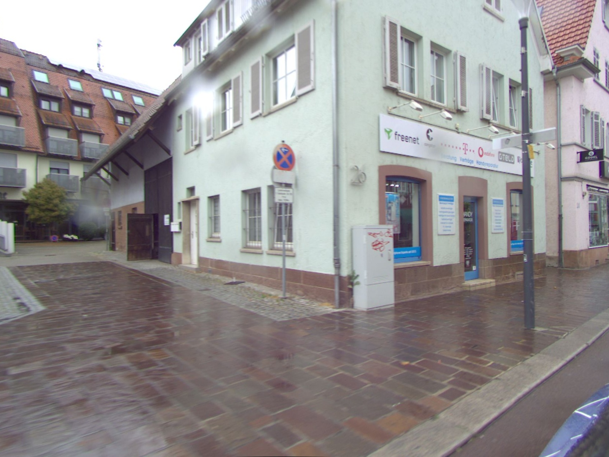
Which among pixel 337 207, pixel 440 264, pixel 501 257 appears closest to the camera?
pixel 337 207

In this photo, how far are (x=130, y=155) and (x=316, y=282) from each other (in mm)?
13018

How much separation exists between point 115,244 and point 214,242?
14.0m

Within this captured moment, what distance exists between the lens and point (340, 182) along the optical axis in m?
6.99

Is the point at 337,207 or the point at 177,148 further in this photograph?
the point at 177,148

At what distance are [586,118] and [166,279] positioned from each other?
1647 cm

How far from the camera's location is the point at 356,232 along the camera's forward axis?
6839mm

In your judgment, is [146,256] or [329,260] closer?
[329,260]

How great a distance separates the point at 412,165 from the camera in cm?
803

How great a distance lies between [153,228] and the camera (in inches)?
684

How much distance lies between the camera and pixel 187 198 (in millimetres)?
12629

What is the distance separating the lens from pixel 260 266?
9.20m

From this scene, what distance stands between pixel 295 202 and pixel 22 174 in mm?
26763

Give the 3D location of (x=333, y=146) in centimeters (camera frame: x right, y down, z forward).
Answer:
(54, -146, 706)

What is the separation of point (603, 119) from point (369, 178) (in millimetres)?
14604

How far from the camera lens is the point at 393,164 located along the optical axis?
767 centimetres

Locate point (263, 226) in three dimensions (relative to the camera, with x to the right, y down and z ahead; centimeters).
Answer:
(-98, -4, 908)

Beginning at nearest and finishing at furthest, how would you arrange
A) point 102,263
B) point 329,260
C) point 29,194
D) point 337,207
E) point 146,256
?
point 337,207
point 329,260
point 102,263
point 146,256
point 29,194

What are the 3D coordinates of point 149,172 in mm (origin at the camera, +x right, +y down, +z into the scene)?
(-6914, -2387, 16459)

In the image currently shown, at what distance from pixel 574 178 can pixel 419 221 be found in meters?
9.85

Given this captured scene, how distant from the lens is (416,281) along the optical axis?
8063 mm

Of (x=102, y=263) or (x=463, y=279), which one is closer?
(x=463, y=279)

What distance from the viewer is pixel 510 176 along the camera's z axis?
1077cm
